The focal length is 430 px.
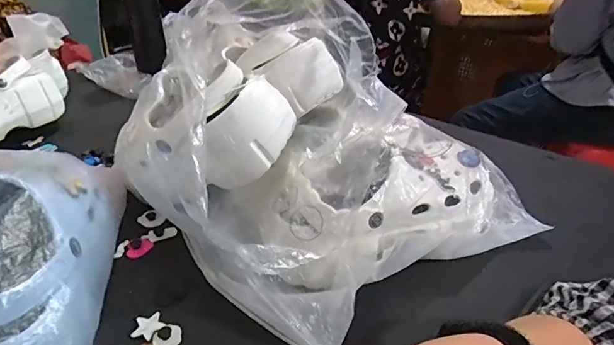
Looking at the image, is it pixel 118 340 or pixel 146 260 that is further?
pixel 146 260

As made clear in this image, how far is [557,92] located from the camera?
125.1 centimetres

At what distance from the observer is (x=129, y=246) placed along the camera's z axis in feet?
1.487

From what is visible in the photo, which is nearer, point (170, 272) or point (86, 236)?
point (86, 236)

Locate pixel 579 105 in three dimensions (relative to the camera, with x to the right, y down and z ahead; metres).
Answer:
(0.778, -0.192, 1.218)

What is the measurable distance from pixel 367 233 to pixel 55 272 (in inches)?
9.74

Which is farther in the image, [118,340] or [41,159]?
[41,159]

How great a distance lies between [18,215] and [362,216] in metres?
0.270

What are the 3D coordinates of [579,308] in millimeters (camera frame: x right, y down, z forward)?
(172, 86, 270)

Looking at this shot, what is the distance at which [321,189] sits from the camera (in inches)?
14.72

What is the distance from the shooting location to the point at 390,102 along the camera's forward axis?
1.194ft

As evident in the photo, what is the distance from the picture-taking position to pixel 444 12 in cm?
149.5

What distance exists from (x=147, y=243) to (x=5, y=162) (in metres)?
0.150

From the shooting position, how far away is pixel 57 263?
1.016 ft

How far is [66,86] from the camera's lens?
2.448 ft

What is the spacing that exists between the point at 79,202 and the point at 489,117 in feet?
4.674

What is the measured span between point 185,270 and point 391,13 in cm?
116.1

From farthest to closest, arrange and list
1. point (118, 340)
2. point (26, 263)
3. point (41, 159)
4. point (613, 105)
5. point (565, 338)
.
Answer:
point (613, 105)
point (41, 159)
point (118, 340)
point (26, 263)
point (565, 338)

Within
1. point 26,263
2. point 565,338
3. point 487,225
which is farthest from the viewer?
point 487,225

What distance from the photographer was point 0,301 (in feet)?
0.883

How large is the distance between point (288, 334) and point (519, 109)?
130.5 cm

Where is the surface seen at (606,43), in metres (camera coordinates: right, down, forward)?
(0.870, -0.376, 1.236)

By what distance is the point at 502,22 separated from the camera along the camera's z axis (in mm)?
1616
